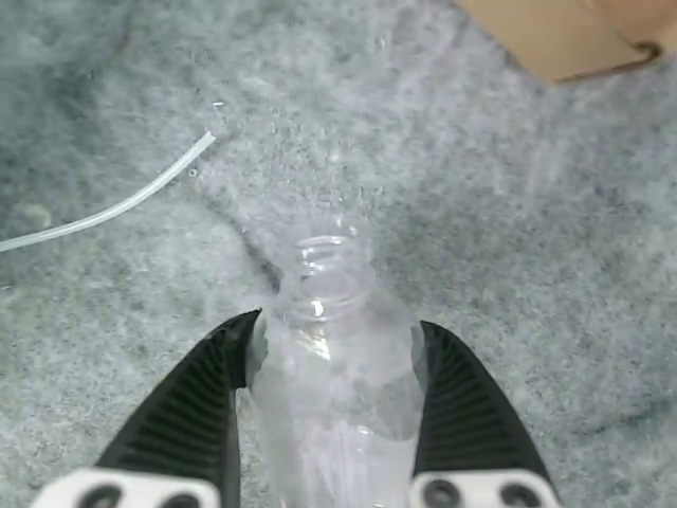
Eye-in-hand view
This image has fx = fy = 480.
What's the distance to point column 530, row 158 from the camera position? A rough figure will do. 163 mm.
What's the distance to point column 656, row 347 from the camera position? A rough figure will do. 182 mm.
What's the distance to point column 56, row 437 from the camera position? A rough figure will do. 184 mm.
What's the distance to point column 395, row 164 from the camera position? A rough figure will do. 162 mm.
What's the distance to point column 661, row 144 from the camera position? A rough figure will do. 164 mm.
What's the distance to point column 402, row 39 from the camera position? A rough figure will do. 152 mm.
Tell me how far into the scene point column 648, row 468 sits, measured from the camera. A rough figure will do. 194 mm.
